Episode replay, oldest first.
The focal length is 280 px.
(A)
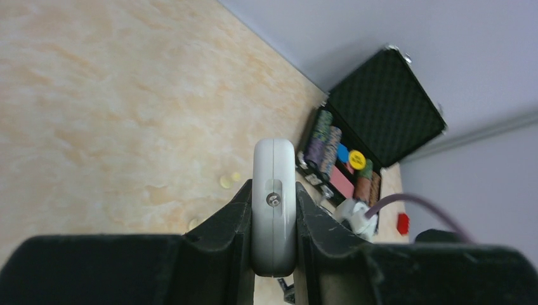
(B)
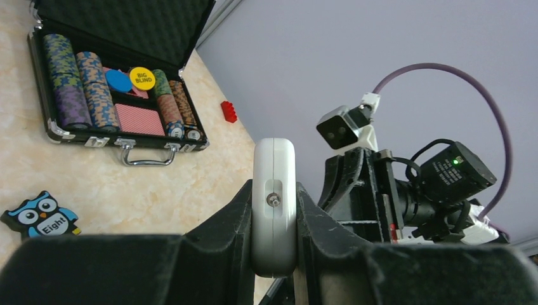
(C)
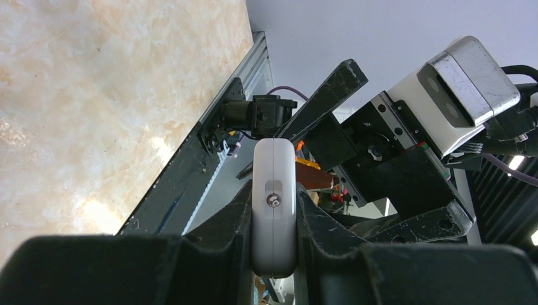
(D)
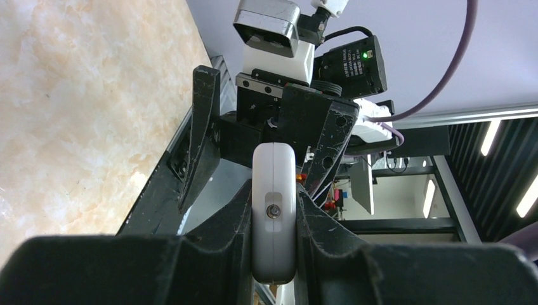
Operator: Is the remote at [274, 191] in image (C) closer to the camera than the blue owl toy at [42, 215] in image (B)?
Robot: Yes
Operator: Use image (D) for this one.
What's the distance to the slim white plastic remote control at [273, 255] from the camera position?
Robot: 9.5 cm
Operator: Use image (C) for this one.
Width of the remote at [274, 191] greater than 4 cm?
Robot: No
